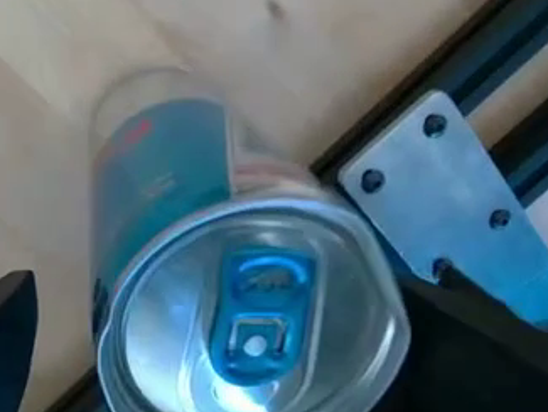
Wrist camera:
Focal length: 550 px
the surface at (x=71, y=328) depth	22.7 cm
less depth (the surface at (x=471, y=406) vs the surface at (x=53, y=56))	The surface at (x=471, y=406)
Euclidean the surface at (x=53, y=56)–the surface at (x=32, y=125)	2.7 cm
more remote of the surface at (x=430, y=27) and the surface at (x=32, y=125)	The surface at (x=430, y=27)
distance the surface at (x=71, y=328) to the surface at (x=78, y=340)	0.7 cm
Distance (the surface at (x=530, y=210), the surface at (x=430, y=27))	9.1 cm
